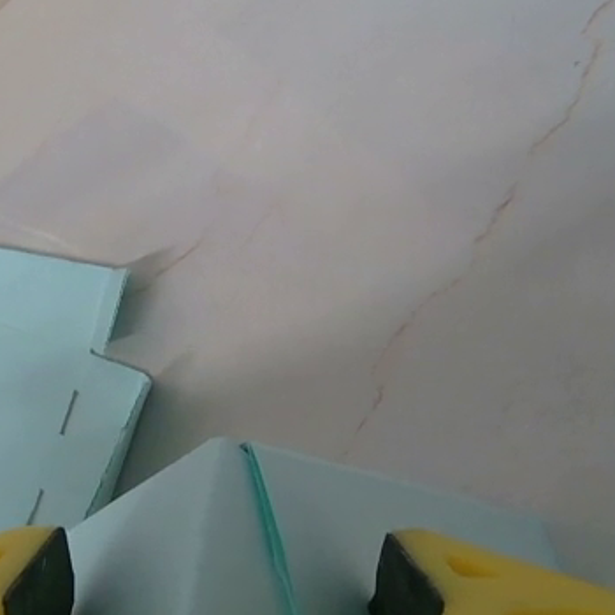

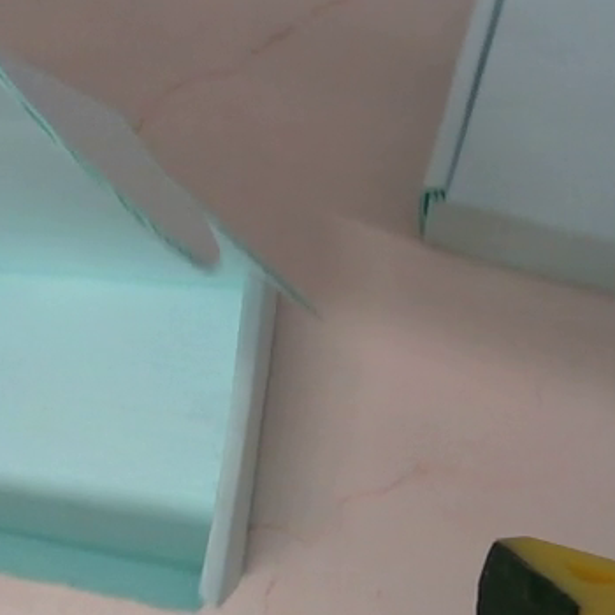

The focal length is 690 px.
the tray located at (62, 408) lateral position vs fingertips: 6.0 cm to the left
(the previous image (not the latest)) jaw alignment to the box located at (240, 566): 0.2 cm to the right and 0.5 cm up
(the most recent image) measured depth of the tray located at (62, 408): 25.6 cm
